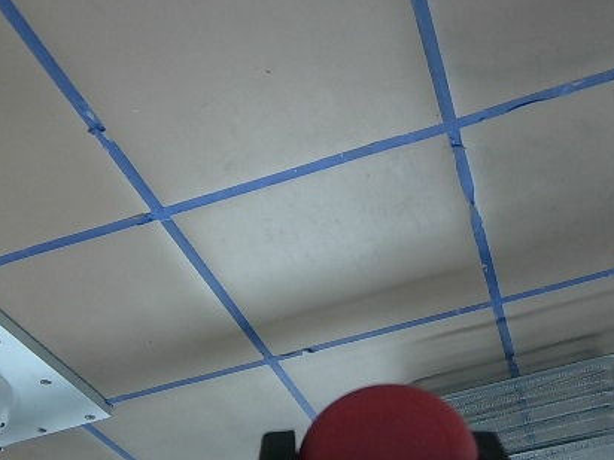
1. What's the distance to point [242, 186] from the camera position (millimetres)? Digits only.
543
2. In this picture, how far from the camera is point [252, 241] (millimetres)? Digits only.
591
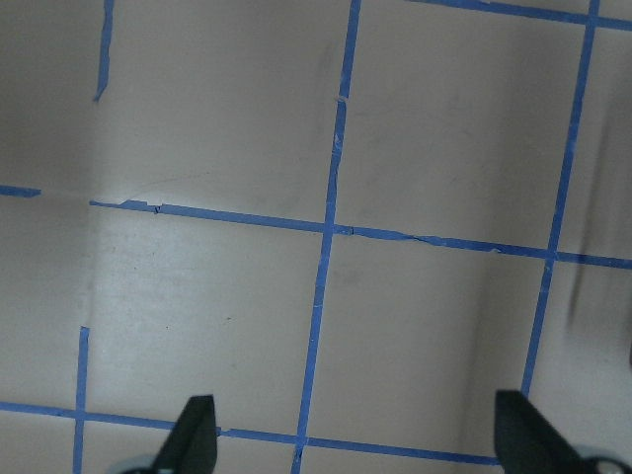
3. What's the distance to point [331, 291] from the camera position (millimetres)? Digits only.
489
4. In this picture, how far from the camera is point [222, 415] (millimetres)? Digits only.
506
